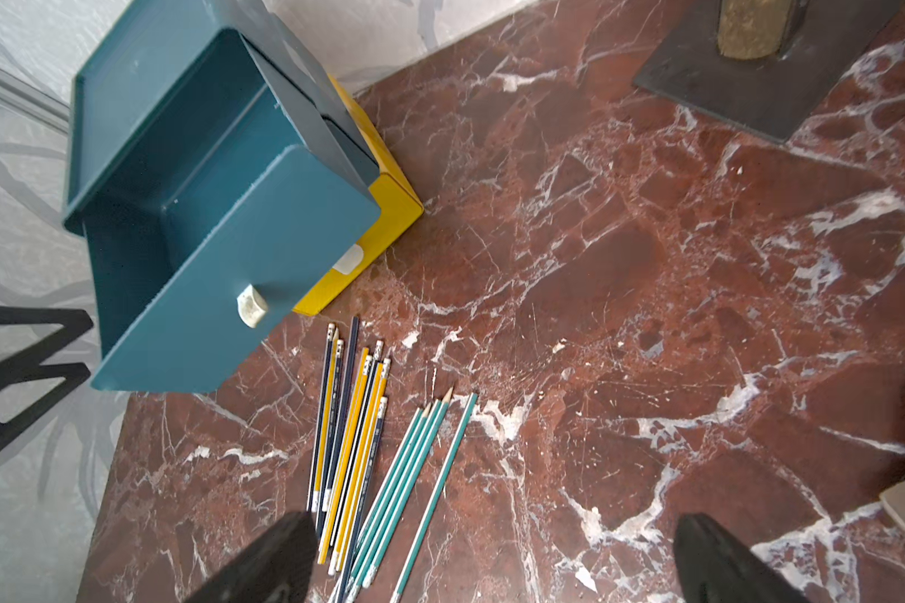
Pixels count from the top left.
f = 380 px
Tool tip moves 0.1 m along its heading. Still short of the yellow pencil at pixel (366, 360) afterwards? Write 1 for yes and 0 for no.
1
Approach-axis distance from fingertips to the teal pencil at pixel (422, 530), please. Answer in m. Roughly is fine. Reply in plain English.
The teal pencil at pixel (422, 530) lies ahead of the gripper tips, along the gripper axis, by 0.15 m.
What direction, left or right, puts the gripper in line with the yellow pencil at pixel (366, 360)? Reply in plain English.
Aligning the TCP with the yellow pencil at pixel (366, 360) requires a shift to the left.
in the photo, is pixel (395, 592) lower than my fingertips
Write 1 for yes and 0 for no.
1.
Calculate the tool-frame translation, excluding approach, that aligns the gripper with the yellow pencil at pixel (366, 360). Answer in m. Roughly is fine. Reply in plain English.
To center the yellow pencil at pixel (366, 360) on the tool axis, the gripper moves 0.14 m to the left and 0.14 m down.
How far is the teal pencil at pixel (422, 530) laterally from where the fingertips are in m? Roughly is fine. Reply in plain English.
To be in line with the teal pencil at pixel (422, 530), the fingertips should slide 0.06 m to the left.
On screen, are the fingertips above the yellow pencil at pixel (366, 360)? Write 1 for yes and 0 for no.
0.
